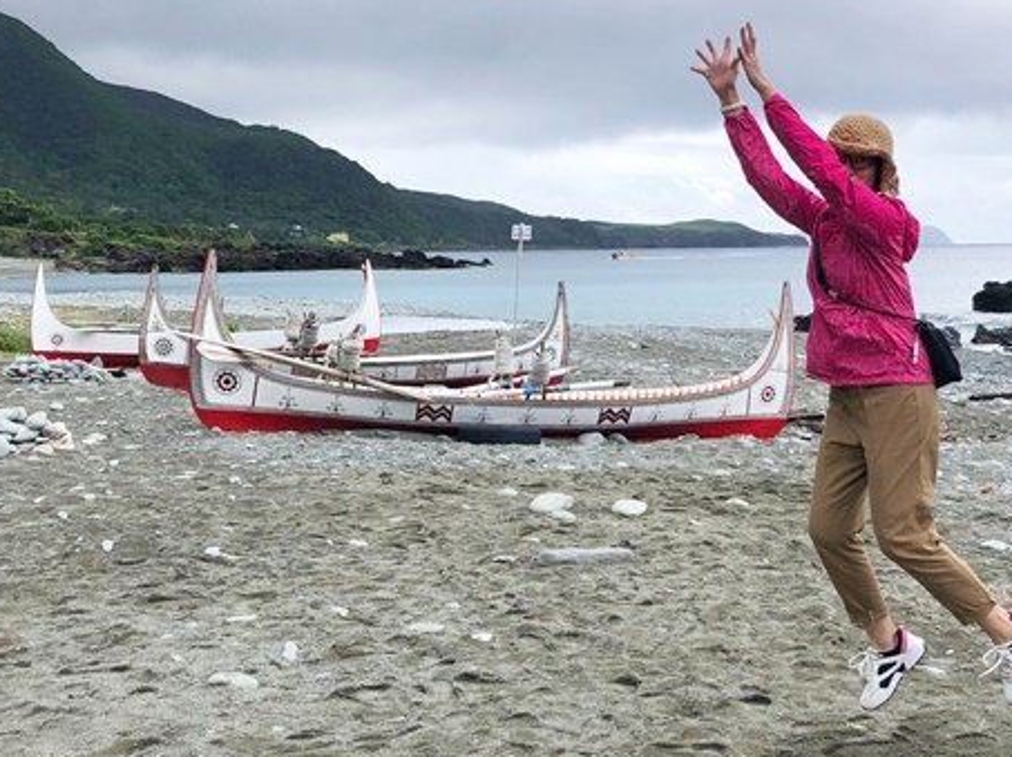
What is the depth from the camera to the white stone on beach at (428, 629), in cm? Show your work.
Edges: (405, 629), (446, 628)
Physical size parallel to the image plane: about 22.9 cm
Size in the image = sqrt((446 - 405)^2 + (629 - 628)^2) = 41 px
Focal length: about 1150 px
Distance from the camera = focal length * physical size / size in the image = 1150 * 22.9 / 41 = 642.3 cm
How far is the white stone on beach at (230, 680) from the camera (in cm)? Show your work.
Edges: (207, 679), (258, 683)
Physical size parallel to the image plane: about 24.4 cm
Size in the image = sqrt((258 - 207)^2 + (683 - 679)^2) = 51 px
Distance from the camera = focal length * physical size / size in the image = 1150 * 24.4 / 51 = 550.2 cm
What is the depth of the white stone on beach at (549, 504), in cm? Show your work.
Edges: (530, 502), (574, 502)
Physical size parallel to the image plane: about 36.1 cm
Size in the image = 574 - 530 = 44 px
Distance from the camera = focal length * physical size / size in the image = 1150 * 36.1 / 44 = 943.5 cm
